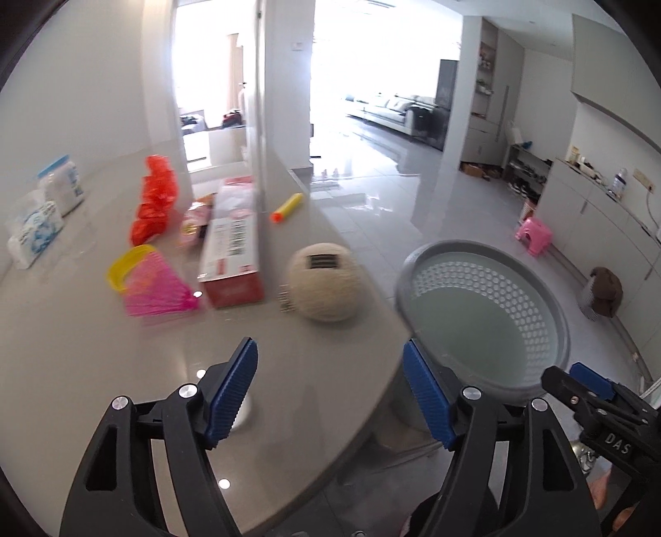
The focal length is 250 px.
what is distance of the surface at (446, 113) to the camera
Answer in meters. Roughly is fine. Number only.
3.22
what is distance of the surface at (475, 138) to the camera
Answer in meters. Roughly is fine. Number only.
2.74
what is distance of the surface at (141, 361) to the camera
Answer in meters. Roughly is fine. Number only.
0.17
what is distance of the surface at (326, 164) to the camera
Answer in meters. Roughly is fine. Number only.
2.71
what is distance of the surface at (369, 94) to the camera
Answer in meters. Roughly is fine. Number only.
4.92
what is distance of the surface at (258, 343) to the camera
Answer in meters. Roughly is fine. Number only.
0.20
